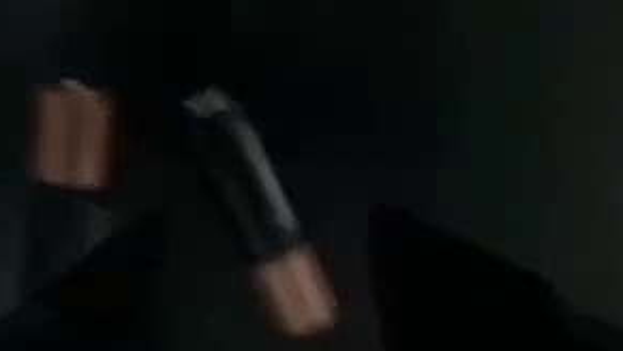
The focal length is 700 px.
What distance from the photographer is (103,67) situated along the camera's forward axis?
5.06 inches

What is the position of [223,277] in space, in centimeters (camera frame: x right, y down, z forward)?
(-1.9, 2.1, 14.7)

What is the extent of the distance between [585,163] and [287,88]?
0.07 meters

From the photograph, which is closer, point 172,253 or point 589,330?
point 589,330

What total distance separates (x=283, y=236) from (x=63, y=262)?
0.148ft

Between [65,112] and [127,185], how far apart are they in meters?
0.02

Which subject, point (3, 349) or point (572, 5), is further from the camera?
point (572, 5)

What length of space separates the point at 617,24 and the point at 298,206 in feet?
0.24

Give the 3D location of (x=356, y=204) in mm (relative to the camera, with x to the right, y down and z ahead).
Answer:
(9, 6, 148)

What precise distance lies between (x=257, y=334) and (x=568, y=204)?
0.07 metres

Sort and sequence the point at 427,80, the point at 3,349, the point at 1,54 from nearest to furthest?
the point at 3,349 → the point at 1,54 → the point at 427,80

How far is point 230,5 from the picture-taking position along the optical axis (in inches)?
5.14

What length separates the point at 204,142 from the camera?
5.29 inches

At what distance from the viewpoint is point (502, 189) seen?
0.508 ft

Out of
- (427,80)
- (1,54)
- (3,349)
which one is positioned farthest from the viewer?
(427,80)

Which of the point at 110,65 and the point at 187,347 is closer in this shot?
the point at 110,65

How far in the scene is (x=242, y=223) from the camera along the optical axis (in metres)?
0.14

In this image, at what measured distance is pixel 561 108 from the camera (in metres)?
0.15

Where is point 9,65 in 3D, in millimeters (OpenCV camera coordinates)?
(-58, -21, 124)

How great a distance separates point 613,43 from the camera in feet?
0.49

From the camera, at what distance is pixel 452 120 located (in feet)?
0.48

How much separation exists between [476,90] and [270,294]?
0.06 meters

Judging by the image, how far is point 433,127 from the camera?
147 mm
